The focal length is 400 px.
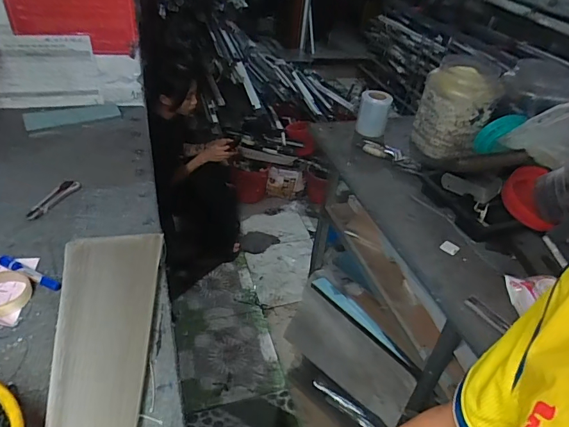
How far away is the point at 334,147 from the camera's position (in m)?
1.04

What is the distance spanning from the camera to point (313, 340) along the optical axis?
1.34 m

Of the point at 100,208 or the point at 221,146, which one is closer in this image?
the point at 100,208

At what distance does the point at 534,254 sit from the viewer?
0.77m

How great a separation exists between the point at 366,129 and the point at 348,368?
2.274 ft

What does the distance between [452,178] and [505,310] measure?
1.039 feet

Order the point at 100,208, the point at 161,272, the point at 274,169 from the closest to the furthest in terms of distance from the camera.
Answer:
the point at 161,272 < the point at 100,208 < the point at 274,169

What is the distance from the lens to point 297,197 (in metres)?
2.58

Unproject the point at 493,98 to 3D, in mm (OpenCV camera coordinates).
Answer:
(480, -265, 927)

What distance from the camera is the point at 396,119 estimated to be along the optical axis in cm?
116.9

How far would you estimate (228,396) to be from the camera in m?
1.57

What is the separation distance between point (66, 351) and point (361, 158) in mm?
753

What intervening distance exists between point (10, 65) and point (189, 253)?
3.960 ft

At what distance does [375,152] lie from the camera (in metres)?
1.03

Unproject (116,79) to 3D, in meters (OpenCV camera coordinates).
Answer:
(-0.495, -0.393, 1.184)

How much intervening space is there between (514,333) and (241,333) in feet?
5.14

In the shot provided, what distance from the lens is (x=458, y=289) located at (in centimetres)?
69.5

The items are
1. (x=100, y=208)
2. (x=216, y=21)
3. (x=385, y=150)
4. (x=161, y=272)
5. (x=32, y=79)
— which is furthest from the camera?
(x=216, y=21)

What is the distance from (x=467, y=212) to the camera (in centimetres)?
82.0

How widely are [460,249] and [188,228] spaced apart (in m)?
1.57

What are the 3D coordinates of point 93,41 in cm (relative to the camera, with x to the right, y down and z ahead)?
(-51.7, -46.4, 109.0)

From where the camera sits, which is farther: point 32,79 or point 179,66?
point 179,66

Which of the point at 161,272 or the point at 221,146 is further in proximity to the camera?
the point at 221,146
